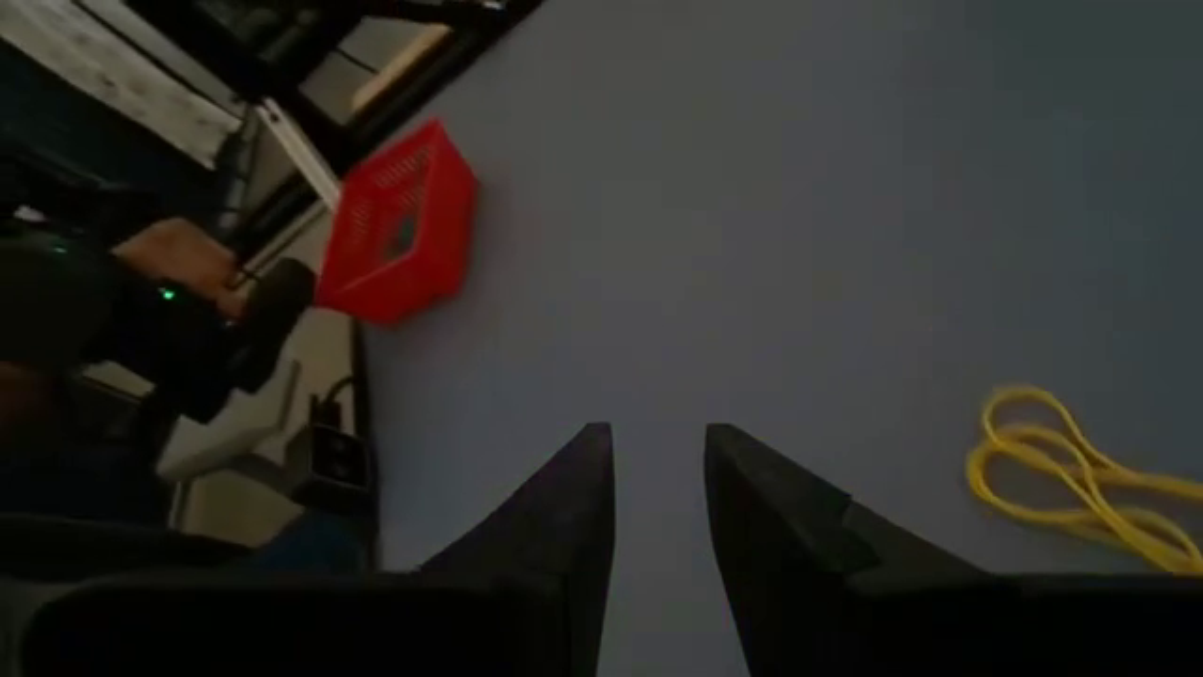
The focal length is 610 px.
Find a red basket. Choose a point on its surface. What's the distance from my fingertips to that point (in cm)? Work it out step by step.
Where the fingertips would meet: at (666, 447), depth ≈ 10.9 cm
Red basket: at (395, 266), depth ≈ 42.7 cm
Forward = object depth - fingertip depth = 42.7 - 10.9 = 31.8 cm
Right of the fingertips ≈ -15.8 cm
Down from the fingertips ≈ -7.2 cm
Total distance = sqrt(forward^2 + right^2 + down^2) = sqrt(31.8^2 + (-15.8)^2 + (-7.2)^2) = 36.2 cm
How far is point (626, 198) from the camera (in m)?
0.41
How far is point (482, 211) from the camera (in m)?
0.49
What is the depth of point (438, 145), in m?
0.47
